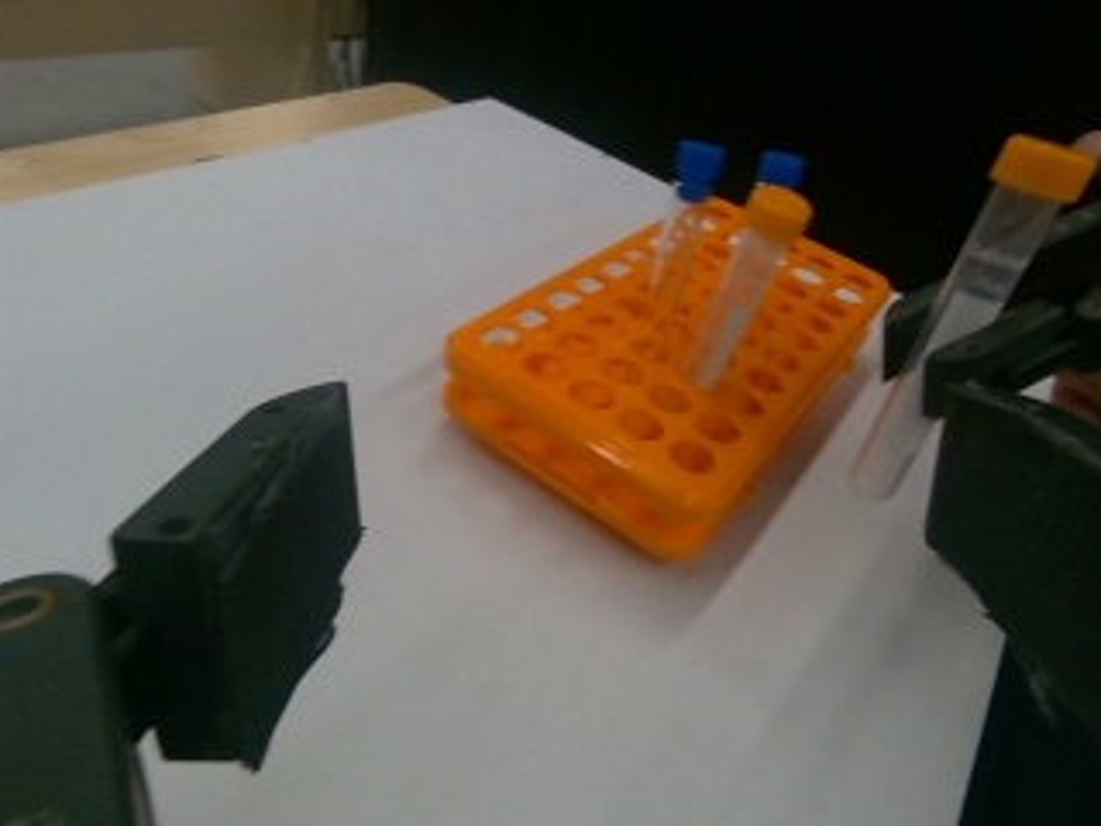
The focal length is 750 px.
Jaw opening for the orange cap near <1040, 166>, in cm?
=> About 1.3cm
What's the camera depth reading for the orange cap near <1040, 166>, in cm?
=> About 18.3cm
